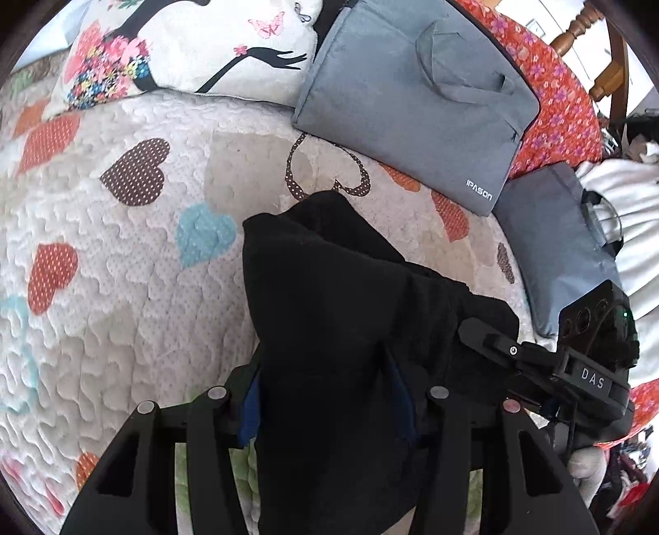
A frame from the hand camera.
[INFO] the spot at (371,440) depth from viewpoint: 0.096 metres.
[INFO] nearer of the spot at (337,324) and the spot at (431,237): The spot at (337,324).
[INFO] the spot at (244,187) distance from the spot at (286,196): 0.040 metres.
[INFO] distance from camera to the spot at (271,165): 0.232 metres.
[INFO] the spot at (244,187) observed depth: 0.211 metres.
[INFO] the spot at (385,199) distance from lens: 0.281 metres.
